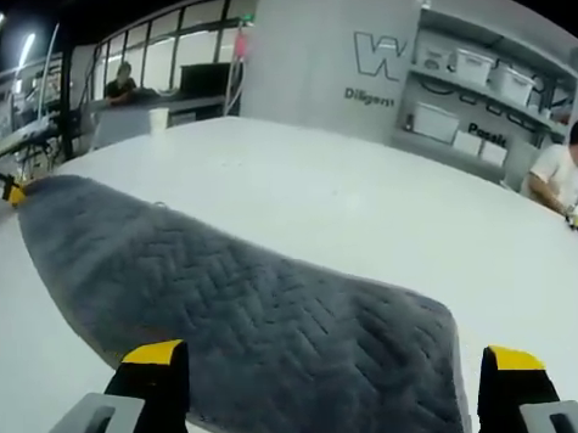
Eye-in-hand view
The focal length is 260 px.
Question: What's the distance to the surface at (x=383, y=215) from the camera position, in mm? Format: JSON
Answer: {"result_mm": 385}

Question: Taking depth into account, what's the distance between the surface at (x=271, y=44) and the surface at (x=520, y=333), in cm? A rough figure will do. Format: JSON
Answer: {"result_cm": 306}

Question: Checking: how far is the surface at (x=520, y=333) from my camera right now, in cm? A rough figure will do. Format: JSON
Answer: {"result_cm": 17}

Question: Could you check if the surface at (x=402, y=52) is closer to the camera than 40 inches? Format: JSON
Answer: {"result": false}

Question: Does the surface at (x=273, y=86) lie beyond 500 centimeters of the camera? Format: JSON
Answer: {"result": false}

